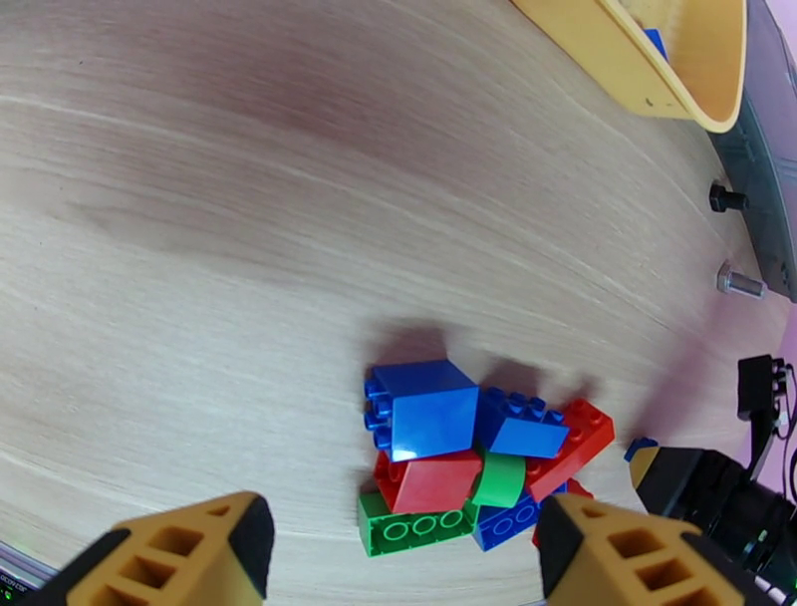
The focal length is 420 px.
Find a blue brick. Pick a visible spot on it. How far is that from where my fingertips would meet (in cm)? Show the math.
Where the fingertips would meet: at (412, 517), depth ≈ 9.0 cm
Blue brick: at (421, 403), depth ≈ 16.5 cm
Ahead = object depth − fingertip depth = 16.5 − 9.0 = 7.5 cm
Right of the fingertips ≈ 0.6 cm
Down from the fingertips ≈ -1.2 cm
Distance = √(ahead² + right² + down²) = √(7.5² + 0.6² + (-1.2)²) = 7.6 cm
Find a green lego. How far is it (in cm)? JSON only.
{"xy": [499, 484], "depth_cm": 19.9}
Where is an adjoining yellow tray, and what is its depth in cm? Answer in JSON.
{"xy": [695, 85], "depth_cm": 17.4}
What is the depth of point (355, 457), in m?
0.199
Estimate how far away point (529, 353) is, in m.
0.218
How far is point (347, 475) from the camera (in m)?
0.201
